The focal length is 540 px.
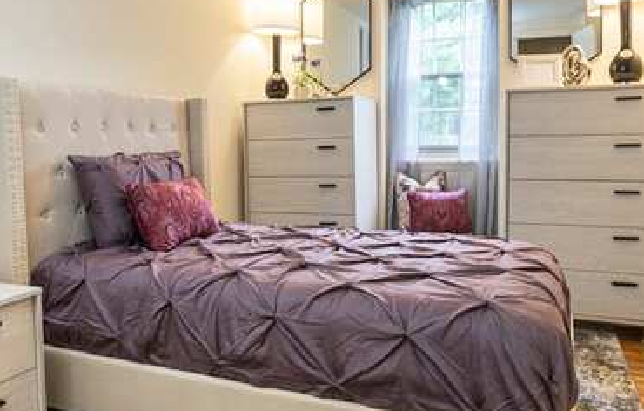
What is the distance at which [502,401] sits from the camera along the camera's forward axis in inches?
53.2

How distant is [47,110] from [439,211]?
2.22 meters

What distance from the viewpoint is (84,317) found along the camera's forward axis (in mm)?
1911

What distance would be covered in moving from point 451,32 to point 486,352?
2667mm

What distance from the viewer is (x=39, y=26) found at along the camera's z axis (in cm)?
223

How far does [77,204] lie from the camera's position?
231cm

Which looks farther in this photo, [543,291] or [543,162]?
[543,162]

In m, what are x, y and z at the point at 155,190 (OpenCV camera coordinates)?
(-0.70, -0.07, 2.29)

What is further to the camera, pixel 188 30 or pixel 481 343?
pixel 188 30

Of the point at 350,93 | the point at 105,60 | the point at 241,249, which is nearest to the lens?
the point at 241,249

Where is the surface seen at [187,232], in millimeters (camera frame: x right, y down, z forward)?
(-566, 108, 2307)

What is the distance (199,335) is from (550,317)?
1037 mm

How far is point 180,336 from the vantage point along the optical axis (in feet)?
5.77

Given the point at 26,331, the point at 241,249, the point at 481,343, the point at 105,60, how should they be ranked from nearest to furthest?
the point at 481,343, the point at 26,331, the point at 241,249, the point at 105,60

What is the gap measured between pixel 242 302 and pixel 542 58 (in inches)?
98.8

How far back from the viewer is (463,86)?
3.47 meters

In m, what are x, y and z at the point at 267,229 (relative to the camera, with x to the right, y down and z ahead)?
(-0.26, 0.11, 2.60)

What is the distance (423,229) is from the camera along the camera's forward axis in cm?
338

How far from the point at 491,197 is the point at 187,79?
6.62 ft

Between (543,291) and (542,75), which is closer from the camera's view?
(543,291)

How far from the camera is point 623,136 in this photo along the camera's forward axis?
2.65m

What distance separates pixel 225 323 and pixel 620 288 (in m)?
2.10

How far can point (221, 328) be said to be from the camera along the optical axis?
1.70 m
